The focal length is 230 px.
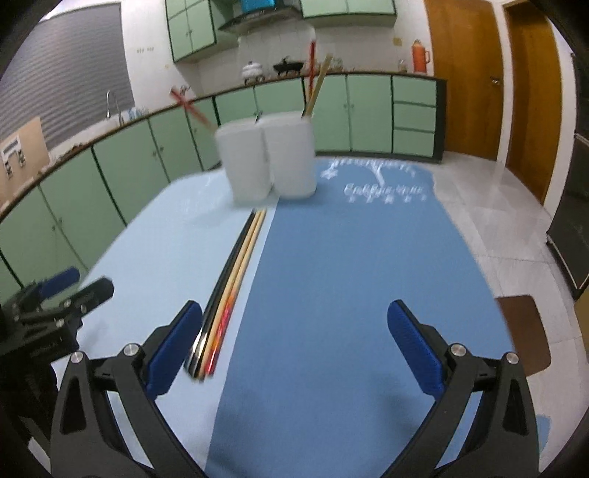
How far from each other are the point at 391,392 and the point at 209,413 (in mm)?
133

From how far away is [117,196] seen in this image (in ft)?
3.732

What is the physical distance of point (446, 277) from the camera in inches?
7.47

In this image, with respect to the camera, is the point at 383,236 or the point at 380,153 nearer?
the point at 383,236

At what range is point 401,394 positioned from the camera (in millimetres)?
118

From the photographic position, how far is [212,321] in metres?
0.185

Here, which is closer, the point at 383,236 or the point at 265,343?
the point at 265,343

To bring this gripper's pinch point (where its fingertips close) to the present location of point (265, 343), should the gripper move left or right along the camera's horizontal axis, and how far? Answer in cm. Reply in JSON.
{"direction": "left", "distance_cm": 2.6}

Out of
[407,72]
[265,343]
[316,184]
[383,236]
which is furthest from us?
[407,72]

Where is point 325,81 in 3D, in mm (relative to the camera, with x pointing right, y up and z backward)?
(248, 1301, -1501)

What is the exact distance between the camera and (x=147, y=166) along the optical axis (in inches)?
51.61

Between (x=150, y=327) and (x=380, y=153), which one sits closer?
(x=150, y=327)

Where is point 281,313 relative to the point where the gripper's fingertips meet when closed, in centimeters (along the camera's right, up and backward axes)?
(-1.4, -2.8, -6.1)

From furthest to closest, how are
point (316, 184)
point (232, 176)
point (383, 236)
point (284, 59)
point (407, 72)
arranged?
1. point (284, 59)
2. point (407, 72)
3. point (316, 184)
4. point (232, 176)
5. point (383, 236)

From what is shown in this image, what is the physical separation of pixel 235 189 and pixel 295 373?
0.294 m

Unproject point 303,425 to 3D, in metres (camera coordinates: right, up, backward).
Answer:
(0.005, -0.124, -0.113)

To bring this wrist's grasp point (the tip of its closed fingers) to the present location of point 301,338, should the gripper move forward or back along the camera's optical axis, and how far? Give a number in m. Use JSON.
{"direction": "forward", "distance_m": 0.040}

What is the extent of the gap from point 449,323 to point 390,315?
10.3cm

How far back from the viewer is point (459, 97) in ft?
4.940

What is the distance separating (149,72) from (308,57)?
1683mm

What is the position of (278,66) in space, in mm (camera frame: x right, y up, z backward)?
(-165, 1643, -1659)

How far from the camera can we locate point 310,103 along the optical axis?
0.253 m

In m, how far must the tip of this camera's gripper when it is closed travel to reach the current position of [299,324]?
0.060

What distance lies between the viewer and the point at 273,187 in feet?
1.248

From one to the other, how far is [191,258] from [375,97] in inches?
72.68

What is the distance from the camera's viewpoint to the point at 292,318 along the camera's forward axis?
18.5cm

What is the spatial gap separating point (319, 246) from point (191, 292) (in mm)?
151
